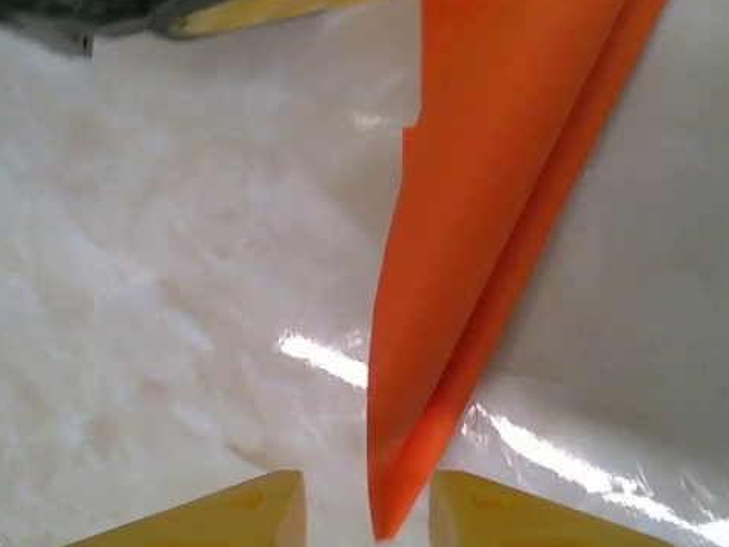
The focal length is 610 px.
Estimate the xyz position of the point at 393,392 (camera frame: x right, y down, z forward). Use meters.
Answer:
(0.005, 0.022, 0.114)

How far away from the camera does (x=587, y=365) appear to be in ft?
0.42

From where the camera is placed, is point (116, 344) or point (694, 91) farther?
point (116, 344)

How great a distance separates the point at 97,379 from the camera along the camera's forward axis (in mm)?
188

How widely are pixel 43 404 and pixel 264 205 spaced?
0.361ft

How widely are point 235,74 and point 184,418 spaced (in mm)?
97

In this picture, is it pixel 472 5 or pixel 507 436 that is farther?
pixel 507 436

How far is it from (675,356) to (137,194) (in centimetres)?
14.2

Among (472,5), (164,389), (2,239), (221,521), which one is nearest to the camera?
(221,521)

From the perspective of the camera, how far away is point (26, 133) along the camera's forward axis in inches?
7.36

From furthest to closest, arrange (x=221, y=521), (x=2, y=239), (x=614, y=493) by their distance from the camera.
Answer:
(x=2, y=239) > (x=614, y=493) > (x=221, y=521)

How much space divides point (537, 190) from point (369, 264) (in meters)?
0.04

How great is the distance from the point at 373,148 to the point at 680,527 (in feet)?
0.34

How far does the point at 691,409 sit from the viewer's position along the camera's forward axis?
120 millimetres

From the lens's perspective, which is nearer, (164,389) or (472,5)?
(472,5)

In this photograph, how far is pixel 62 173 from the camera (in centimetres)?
18.3

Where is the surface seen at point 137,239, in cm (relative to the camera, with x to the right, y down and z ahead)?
(-6.5, -1.0, 17.4)

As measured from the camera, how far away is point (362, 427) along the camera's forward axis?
151mm

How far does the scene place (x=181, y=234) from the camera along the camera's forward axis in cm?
16.7

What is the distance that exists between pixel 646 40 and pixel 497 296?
0.06 metres

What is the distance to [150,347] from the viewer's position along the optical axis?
177mm

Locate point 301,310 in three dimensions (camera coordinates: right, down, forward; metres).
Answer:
(-0.016, 0.009, 0.154)

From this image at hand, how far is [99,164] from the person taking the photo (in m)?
0.18
